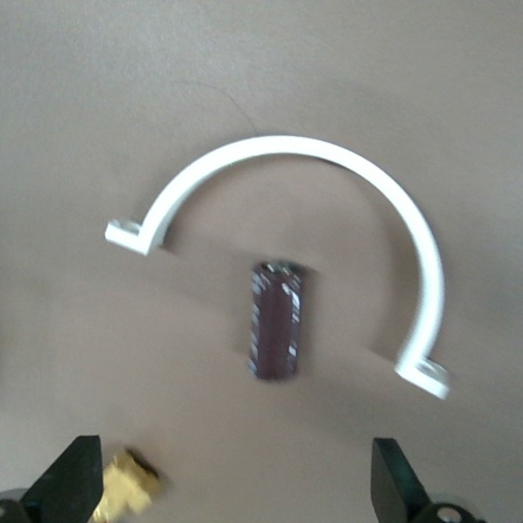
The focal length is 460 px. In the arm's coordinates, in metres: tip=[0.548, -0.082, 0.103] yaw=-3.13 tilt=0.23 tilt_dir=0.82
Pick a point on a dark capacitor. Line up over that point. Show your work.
Dark capacitor: at (273, 321)
Going straight down, the gripper lands at: (271, 362)
Offset right in the picture ≈ 0.001 m
Offset up in the picture ≈ 0.024 m
Picture right, in the arm's axes = (cos(yaw), sin(yaw)) = (cos(-3.13), sin(-3.13)) = (-1.000, -0.012)
Picture up, in the arm's axes = (-sin(yaw), cos(yaw)) = (0.012, -1.000)
Move = offset right × picture right + offset up × picture up = 0.001 × (-1.000, -0.012) + 0.024 × (0.012, -1.000) = (-0.001, -0.024) m
Target = tip + move = (0.548, -0.082) + (-0.001, -0.024) = (0.547, -0.106) m
Length of the move = √((-0.001)² + (-0.024)²) = 0.024 m
Already lined up (within 0.02 m)? 0.024 ≥ 0.02, so no
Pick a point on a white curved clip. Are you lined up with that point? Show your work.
White curved clip: at (366, 172)
Going straight down, the gripper lands at: (271, 362)
Offset right in the picture ≈ 0.047 m
Offset up in the picture ≈ 0.099 m
Picture right, in the arm's axes = (cos(yaw), sin(yaw)) = (cos(-3.13), sin(-3.13)) = (-1.000, -0.012)
Picture up, in the arm's axes = (-sin(yaw), cos(yaw)) = (0.012, -1.000)
Move = offset right × picture right + offset up × picture up = 0.047 × (-1.000, -0.012) + 0.099 × (0.012, -1.000) = (-0.046, -0.100) m
Target = tip + move = (0.548, -0.082) + (-0.046, -0.100) = (0.502, -0.182) m
Length of the move = √((-0.046)² + (-0.100)²) = 0.110 m
Lined up (within 0.02 m)? 0.110 ≥ 0.02, so no
